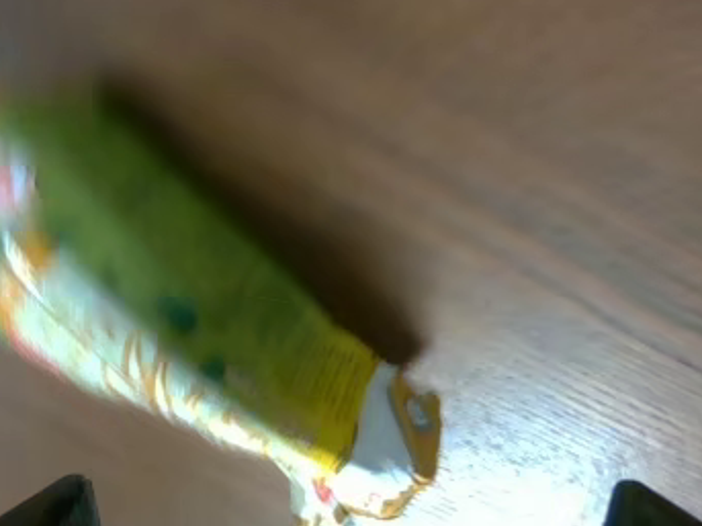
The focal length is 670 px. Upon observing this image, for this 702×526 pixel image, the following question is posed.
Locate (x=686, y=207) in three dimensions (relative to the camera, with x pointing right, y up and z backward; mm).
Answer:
(91, 15, -180)

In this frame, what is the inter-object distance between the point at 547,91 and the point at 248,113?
7.9 cm

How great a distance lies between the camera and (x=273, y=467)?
8.43 inches

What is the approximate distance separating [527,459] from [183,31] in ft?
0.528

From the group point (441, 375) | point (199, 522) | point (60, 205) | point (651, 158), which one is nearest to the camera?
point (60, 205)

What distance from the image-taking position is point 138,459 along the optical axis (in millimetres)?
217

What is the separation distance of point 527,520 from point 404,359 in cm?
7.0

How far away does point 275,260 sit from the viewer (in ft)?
0.627

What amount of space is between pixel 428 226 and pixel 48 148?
0.100 m

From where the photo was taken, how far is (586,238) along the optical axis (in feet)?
0.606

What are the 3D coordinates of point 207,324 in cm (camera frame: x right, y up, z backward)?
(-3.5, -1.5, -16.1)

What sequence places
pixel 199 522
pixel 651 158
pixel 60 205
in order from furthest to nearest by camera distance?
pixel 199 522 → pixel 651 158 → pixel 60 205

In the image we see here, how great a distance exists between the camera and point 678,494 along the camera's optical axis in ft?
0.682

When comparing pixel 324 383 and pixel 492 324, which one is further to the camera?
pixel 492 324

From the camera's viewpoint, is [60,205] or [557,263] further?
[557,263]

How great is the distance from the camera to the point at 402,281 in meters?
0.192

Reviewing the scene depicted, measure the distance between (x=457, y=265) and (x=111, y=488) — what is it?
0.450ft

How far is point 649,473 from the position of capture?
8.12 inches

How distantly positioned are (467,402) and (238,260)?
82 mm

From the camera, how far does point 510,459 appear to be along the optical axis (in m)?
0.208

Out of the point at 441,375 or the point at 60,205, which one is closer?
the point at 60,205

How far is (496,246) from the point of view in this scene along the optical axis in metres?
0.187

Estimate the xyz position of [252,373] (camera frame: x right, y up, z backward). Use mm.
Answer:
(-24, -27, -160)
